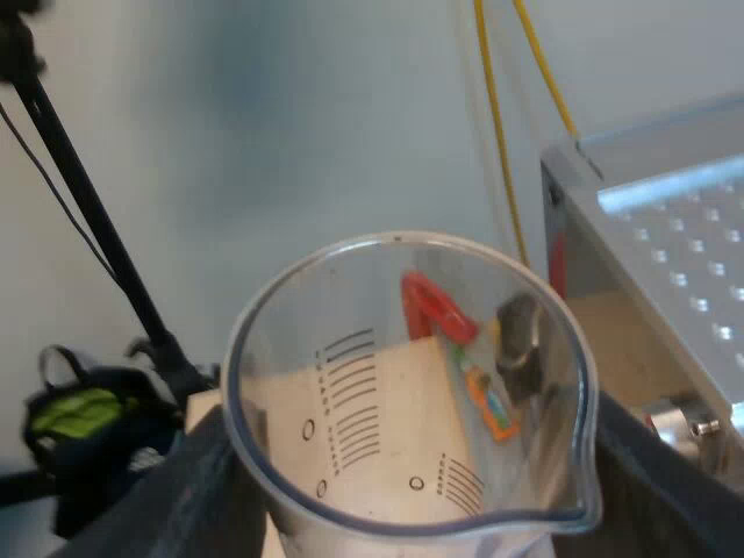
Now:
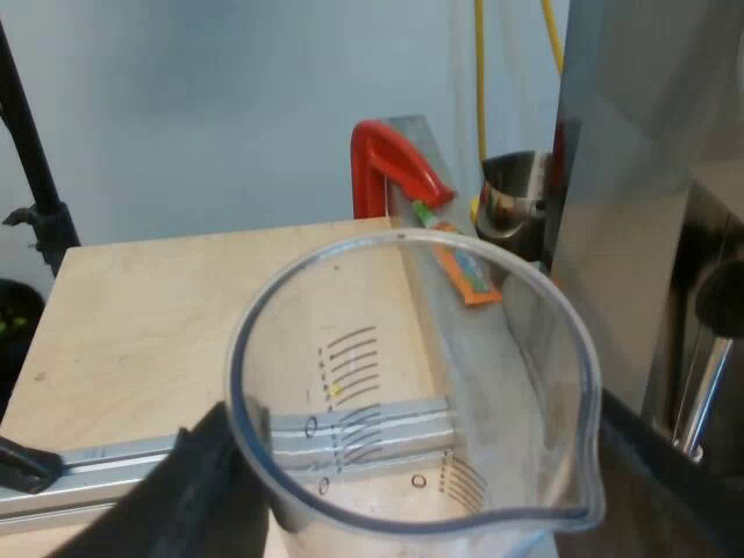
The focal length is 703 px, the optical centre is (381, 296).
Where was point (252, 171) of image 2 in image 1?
[312, 251]
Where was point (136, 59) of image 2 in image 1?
[204, 180]
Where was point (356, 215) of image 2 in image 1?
[410, 338]
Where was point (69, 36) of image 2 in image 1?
[145, 172]
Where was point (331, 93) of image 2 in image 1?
[372, 179]
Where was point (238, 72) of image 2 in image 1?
[290, 176]
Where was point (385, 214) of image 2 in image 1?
[433, 336]
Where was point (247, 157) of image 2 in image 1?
[306, 241]
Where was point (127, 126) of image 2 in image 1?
[202, 233]
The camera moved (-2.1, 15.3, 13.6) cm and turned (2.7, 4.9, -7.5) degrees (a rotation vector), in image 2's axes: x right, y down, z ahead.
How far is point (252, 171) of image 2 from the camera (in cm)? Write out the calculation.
Same point in image 1: (312, 251)
Lens distortion: small
Corrected for the turn = (312, 251) rotated by (-2.7, -4.9, 7.5) degrees = (255, 271)
Disparity in y = 271 − 171 = 100 px
Pixels from centre = 271 − 296 = -25 px
Depth = (focal length × move down − pixels from centre × move ahead) / disparity = (703 × 15.3 − (-25) × 13.6) / 100 = (10755.9 − (-340)) / 100 = 11095.9 / 100 = 111.0 cm
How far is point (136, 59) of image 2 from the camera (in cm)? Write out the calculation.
Same point in image 1: (204, 180)
Lens distortion: small
Corrected for the turn = (204, 180) rotated by (-2.7, -4.9, 7.5) degrees = (155, 185)
Disparity in y = 185 − 59 = 126 px
Pixels from centre = 185 − 296 = -111 px
Depth = (focal length × move down − pixels from centre × move ahead) / disparity = (703 × 15.3 − (-111) × 13.6) / 126 = (10755.9 − (-1509.6)) / 126 = 12265.5 / 126 = 97.3 cm
